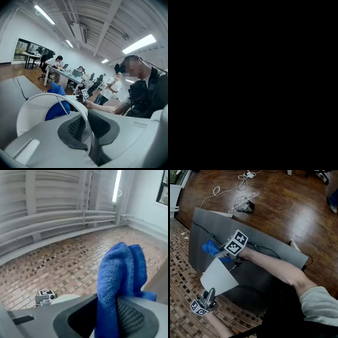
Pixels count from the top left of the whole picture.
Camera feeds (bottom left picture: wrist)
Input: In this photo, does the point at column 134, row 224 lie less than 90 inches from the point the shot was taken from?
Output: no
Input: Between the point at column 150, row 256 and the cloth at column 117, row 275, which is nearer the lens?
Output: the cloth at column 117, row 275
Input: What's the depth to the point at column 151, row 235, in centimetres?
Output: 243.3 centimetres
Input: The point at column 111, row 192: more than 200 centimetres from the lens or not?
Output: yes
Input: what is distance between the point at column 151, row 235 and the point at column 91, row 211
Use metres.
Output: 2.646 metres
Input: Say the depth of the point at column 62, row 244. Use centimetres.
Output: 151.3 centimetres
